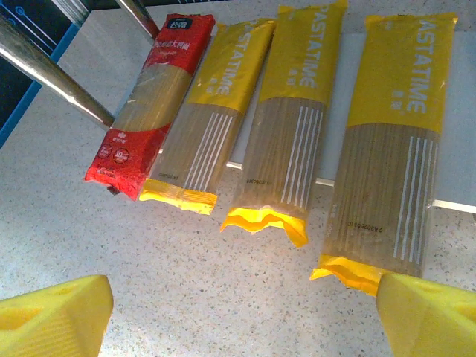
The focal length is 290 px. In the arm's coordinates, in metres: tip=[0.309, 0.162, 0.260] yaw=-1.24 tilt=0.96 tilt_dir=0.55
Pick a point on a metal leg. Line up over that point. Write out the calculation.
Metal leg: at (18, 51)
Going straight down, the gripper lands at: (314, 316)
Error right in the picture: about -0.245 m
Error up in the picture: about 0.238 m
Picture right, in the arm's axes = (cos(yaw), sin(yaw)) = (cos(-1.24), sin(-1.24)) = (0.325, -0.946)
Picture up, in the arm's axes = (-sin(yaw), cos(yaw)) = (0.946, 0.325)
Move = error right * picture right + error up * picture up = -0.245 * (0.325, -0.946) + 0.238 * (0.946, 0.325) = (0.146, 0.309) m
Goal = tip + move = (0.309, 0.162) + (0.146, 0.309) = (0.455, 0.471) m
Length of the move = sqrt(0.146^2 + 0.309^2) = 0.342 m
Lined up before the move (within 0.02 m)? 0.342 >= 0.02, so no
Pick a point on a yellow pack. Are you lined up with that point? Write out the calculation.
Yellow pack: at (405, 89)
Going straight down, the gripper lands at: (314, 316)
Error right in the picture: about 0.117 m
Error up in the picture: about 0.189 m
Picture right, in the arm's axes = (cos(yaw), sin(yaw)) = (cos(-1.24), sin(-1.24)) = (0.325, -0.946)
Picture up, in the arm's axes = (-sin(yaw), cos(yaw)) = (0.946, 0.325)
Move = error right * picture right + error up * picture up = 0.117 * (0.325, -0.946) + 0.189 * (0.946, 0.325) = (0.217, -0.049) m
Goal = tip + move = (0.309, 0.162) + (0.217, -0.049) = (0.526, 0.113) m
Length of the move = sqrt(0.217^2 + (-0.049)^2) = 0.222 m
Lined up (within 0.02 m)? 0.222 >= 0.02, so no
